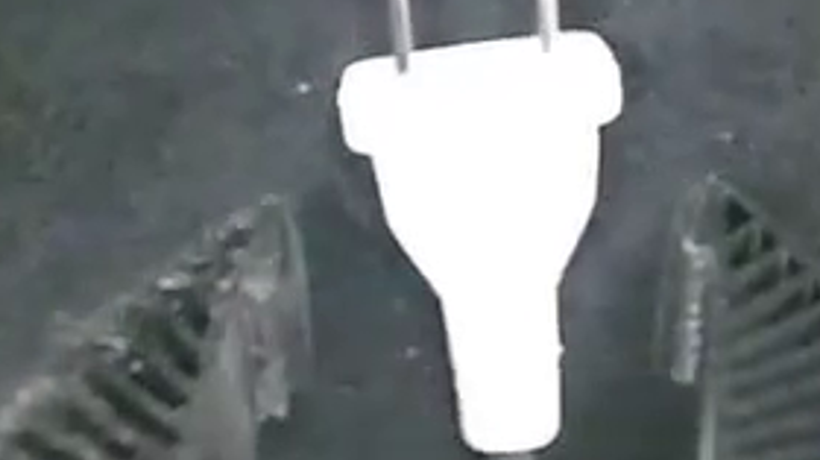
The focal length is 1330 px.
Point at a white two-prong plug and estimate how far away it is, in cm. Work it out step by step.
Position in the image: (478, 133)
Edges: (347, 142), (595, 190)
Apparent span = √((595 - 347)² + (190 - 142)²) = 253 px
True span ≈ 2.4 cm
Distance = focal length · true span / apparent span = 1330 · 2.4 / 253 = 12.6 cm
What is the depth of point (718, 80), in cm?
13.1
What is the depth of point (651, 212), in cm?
13.3
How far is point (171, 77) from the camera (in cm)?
12.5
